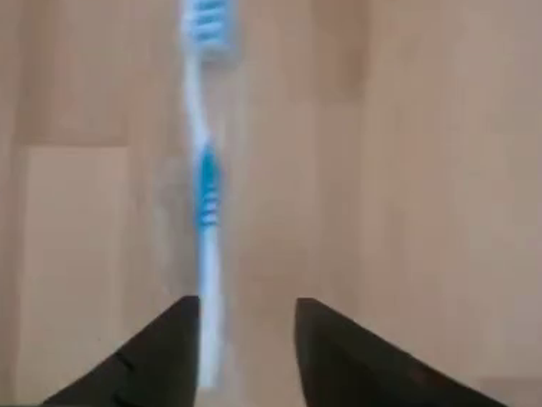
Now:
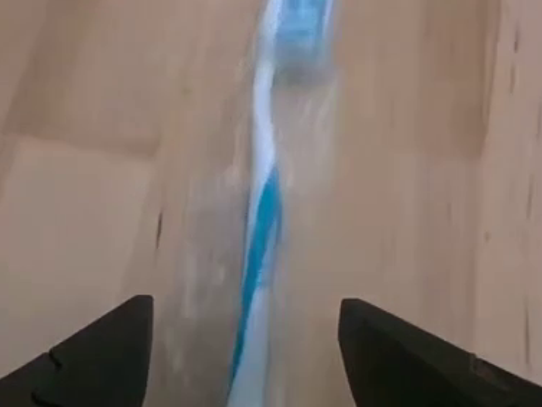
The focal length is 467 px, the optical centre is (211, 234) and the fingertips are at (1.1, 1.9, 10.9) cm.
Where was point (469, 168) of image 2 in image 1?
[355, 109]
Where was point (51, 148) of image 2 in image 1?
[52, 153]
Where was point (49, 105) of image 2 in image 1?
[43, 119]
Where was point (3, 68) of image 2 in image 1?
[3, 94]
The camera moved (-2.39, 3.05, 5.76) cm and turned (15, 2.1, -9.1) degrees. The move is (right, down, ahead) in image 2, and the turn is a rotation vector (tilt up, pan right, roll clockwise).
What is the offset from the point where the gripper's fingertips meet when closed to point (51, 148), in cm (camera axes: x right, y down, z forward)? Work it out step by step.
Match in image 1: (52, 153)
Lens distortion: small
With the camera's turn undone = (52, 153) rotated by (-15, -2.1, 9.1) degrees = (41, 250)
Shift in y = 250 - 148 = 102 px
Pixels from centre = 250 - 234 = 16 px
Depth = (focal length * move down - pixels from centre * move ahead) / shift = (467 * 3.05 - 16 * 5.76) / 102 = (1424.35 - 92.16) / 102 = 1332.19 / 102 = 13.1 cm
Right of the camera = (x - centre x) * depth / focal length = (51 - 211) * 13.1 / 467 = -4.5 cm
Down from the camera = (y - centre y) * depth / focal length = (148 - 234) * 13.1 / 467 = -2.4 cm
Offset = (right, down, depth) - fingertips = (-4.5, -2.4, 13.1) - (1.1, 1.9, 10.9) = (-5.6, -4.3, 2.2) cm
Between the fingers? no
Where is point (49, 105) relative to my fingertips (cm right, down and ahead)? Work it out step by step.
Match in image 1: (43, 119)
Lens distortion: small
With the camera's turn undone = (43, 119) rotated by (-15, -2.1, 9.1) degrees = (40, 217)
Shift in y = 217 - 105 = 112 px
Pixels from centre = 217 - 234 = -17 px
Depth = (focal length * move down - pixels from centre * move ahead) / shift = (467 * 3.05 - (-17) * 5.76) / 112 = (1424.35 - (-97.92)) / 112 = 1522.27 / 112 = 13.6 cm
Right of the camera = (x - centre x) * depth / focal length = (49 - 211) * 13.6 / 467 = -4.7 cm
Down from the camera = (y - centre y) * depth / focal length = (105 - 234) * 13.6 / 467 = -3.8 cm
Offset = (right, down, depth) - fingertips = (-4.7, -3.8, 13.6) - (1.1, 1.9, 10.9) = (-5.8, -5.7, 2.7) cm
Between the fingers? no
